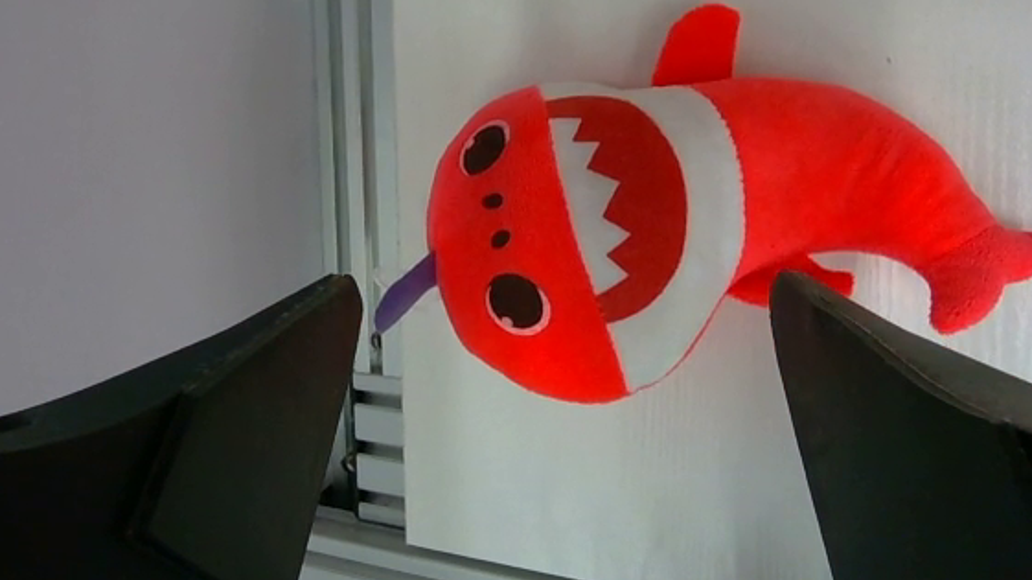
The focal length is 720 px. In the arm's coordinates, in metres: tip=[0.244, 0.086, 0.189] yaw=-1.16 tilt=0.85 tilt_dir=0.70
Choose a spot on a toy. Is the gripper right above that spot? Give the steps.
Toy: at (598, 216)
Where the gripper would land: (649, 243)
Offset right in the image ≈ -0.015 m
Offset up in the image ≈ 0.008 m
Image right, in the arm's axes = (cos(yaw), sin(yaw)) = (cos(-1.16), sin(-1.16)) = (0.399, -0.917)
Image up, in the arm's axes = (-sin(yaw), cos(yaw)) = (0.917, 0.399)
Move = offset right * image right + offset up * image up = -0.015 * (0.399, -0.917) + 0.008 * (0.917, 0.399) = (0.001, 0.017) m
Target = tip + move = (0.244, 0.086) + (0.001, 0.017) = (0.245, 0.103) m
Distance to move = sqrt(0.001^2 + 0.017^2) = 0.017 m
Lined up (within 0.02 m)? 0.017 < 0.02, so yes
